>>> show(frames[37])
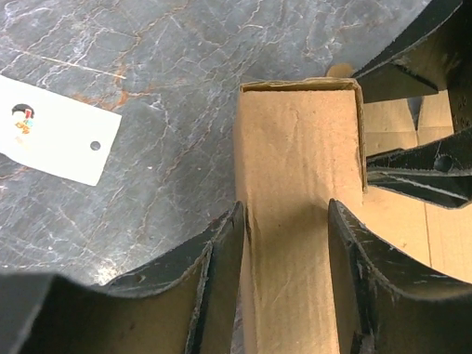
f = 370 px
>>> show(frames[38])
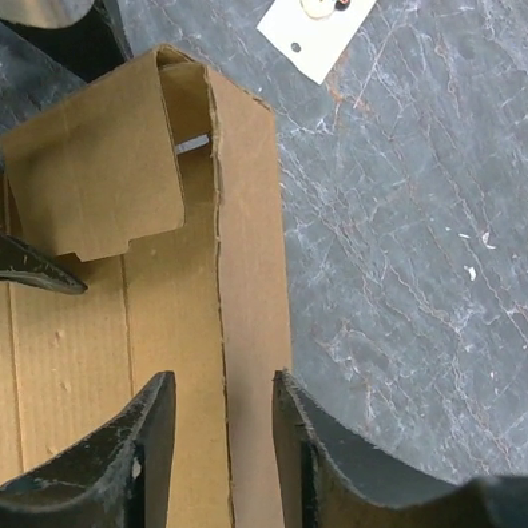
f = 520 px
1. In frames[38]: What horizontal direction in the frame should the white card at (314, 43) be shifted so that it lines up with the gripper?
Left.
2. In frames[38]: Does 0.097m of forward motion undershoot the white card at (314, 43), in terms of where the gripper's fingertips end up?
Yes.
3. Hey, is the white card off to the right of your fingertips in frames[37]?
No.
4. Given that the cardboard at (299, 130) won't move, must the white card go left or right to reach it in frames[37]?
Right.
